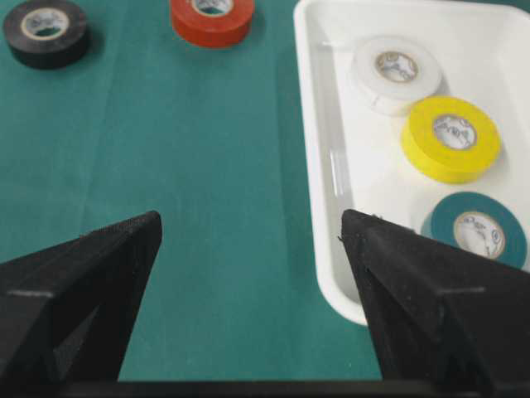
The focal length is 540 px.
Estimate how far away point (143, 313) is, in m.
0.337
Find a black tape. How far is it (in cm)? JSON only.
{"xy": [45, 32], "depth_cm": 42.8}
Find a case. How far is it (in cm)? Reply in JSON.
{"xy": [310, 165], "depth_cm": 37.2}
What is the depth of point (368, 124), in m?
0.432
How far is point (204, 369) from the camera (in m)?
0.323
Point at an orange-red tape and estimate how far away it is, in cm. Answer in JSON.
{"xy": [212, 18], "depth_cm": 44.5}
